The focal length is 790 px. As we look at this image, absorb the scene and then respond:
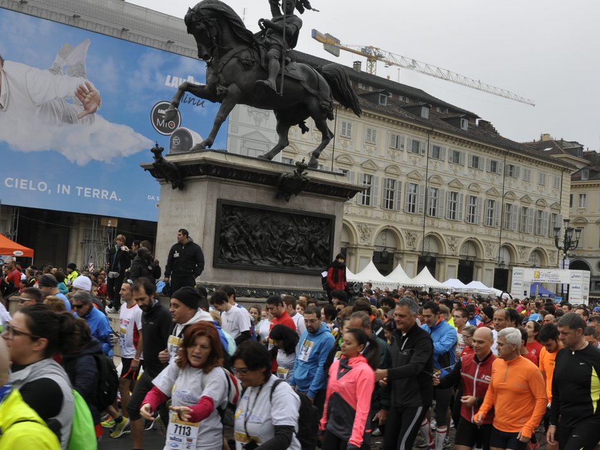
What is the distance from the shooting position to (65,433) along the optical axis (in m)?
3.92

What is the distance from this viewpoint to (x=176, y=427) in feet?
17.3

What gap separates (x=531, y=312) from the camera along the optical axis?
2021 centimetres

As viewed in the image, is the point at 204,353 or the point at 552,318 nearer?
the point at 204,353

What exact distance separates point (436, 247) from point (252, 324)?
155 ft

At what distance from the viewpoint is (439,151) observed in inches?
2288

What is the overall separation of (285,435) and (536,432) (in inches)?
338

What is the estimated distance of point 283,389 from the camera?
17.2 feet

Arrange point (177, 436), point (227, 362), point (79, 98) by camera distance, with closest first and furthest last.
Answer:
point (177, 436)
point (227, 362)
point (79, 98)

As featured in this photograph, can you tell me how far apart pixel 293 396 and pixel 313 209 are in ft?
34.2

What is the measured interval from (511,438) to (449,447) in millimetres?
4847

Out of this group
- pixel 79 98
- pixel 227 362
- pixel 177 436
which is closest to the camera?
pixel 177 436

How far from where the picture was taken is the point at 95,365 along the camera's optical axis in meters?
5.92

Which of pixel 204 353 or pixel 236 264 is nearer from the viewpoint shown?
pixel 204 353

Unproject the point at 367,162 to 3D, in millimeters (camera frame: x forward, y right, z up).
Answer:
(53032, 4493, 4186)

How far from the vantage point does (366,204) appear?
52953 millimetres

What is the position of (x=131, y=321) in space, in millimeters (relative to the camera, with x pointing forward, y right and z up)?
(9840, -2027, -1181)

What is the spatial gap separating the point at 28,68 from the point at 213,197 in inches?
1207

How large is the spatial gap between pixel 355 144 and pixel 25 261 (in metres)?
23.8

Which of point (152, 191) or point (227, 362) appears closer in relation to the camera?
point (227, 362)

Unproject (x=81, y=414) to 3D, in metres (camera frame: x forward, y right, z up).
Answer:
(4.10, -1.10, -0.96)

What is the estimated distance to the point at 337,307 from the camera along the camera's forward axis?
478 inches

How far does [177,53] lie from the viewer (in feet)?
155
